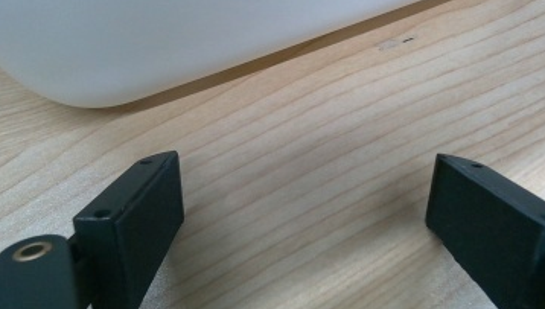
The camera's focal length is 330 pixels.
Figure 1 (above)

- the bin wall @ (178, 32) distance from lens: 10.1 centimetres
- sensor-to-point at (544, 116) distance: 12.2 centimetres
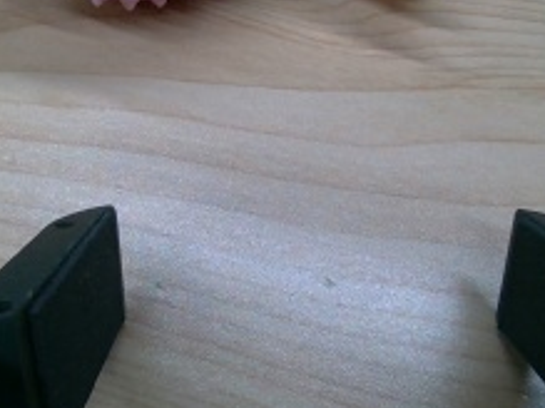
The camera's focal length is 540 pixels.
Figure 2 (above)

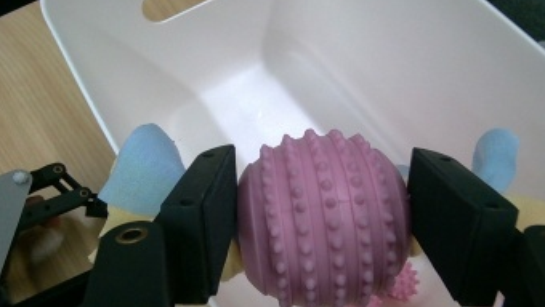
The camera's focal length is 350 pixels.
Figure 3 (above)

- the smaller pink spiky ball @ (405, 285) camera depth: 22.1 centimetres
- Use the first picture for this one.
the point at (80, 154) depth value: 11.3 centimetres
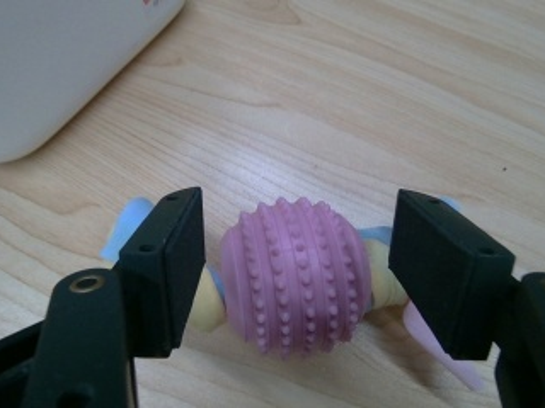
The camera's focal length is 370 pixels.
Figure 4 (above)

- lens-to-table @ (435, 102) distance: 20.2 centimetres
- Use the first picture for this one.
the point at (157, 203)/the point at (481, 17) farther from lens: The point at (481, 17)
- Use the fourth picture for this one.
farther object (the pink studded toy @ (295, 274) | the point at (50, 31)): The point at (50, 31)
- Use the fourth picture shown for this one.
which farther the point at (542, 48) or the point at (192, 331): The point at (542, 48)
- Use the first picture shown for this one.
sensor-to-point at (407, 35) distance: 14.1 centimetres
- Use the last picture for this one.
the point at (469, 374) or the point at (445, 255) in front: The point at (445, 255)
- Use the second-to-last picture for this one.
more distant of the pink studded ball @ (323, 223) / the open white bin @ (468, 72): The open white bin
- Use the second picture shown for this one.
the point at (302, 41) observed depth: 13.8 centimetres
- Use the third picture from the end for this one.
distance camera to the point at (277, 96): 12.9 centimetres
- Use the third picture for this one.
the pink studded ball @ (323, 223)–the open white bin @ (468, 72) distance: 15.7 centimetres
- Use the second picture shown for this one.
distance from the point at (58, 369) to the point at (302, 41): 10.3 centimetres
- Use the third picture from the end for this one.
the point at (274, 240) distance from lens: 11.0 centimetres
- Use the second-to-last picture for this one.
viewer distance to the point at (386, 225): 8.8 centimetres
